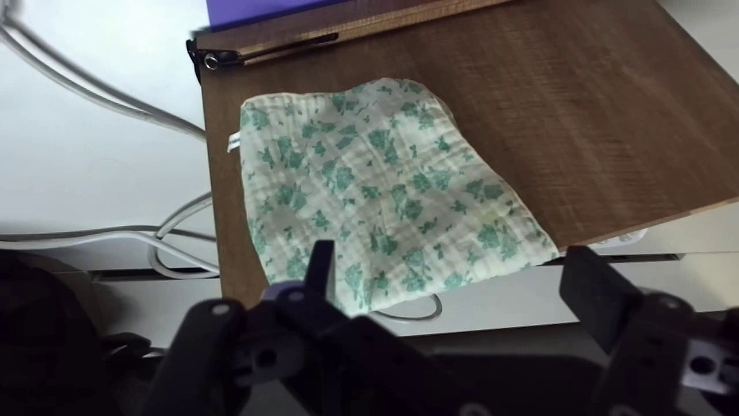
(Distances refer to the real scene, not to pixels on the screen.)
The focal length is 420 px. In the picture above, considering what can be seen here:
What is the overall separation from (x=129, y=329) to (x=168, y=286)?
10.0cm

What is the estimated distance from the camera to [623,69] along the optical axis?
334 mm

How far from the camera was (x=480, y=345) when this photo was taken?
2.415ft

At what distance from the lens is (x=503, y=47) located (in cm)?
35.5

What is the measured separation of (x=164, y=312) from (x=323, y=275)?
0.527 meters

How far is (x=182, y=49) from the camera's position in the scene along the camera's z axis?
0.382 metres

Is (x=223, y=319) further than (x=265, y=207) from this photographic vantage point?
No

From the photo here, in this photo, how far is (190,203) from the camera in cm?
47.7

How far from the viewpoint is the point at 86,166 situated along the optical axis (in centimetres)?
42.5

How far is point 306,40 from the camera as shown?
1.163 ft

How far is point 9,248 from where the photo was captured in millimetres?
450

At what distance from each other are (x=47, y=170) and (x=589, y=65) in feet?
1.666

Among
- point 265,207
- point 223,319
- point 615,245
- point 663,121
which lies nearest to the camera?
point 223,319

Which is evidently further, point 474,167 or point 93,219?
point 93,219

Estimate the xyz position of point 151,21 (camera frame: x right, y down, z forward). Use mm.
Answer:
(-188, -161, 362)

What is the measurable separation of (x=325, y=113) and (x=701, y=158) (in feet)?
0.873

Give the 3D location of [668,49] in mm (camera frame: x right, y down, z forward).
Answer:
(238, -129, 340)

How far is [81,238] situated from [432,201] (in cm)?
40.2

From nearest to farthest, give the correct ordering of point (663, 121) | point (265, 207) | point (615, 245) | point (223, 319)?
point (223, 319), point (265, 207), point (663, 121), point (615, 245)

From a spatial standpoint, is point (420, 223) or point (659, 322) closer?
point (659, 322)

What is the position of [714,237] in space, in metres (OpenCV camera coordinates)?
(0.615, 0.048, 0.762)

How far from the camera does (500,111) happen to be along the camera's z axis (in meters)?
0.321

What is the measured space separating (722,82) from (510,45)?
0.158 metres
